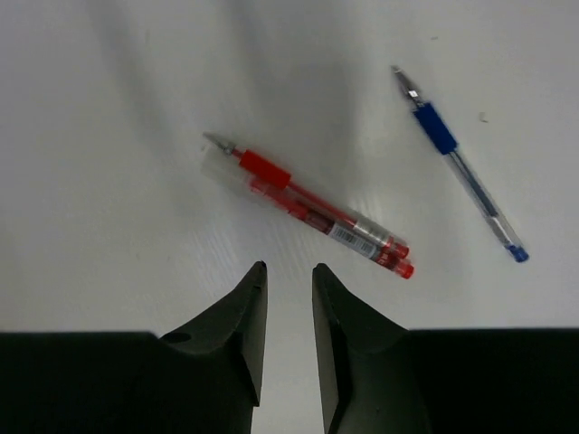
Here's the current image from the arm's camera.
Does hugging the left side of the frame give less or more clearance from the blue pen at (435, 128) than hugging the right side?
more
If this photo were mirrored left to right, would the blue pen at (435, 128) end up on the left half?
yes
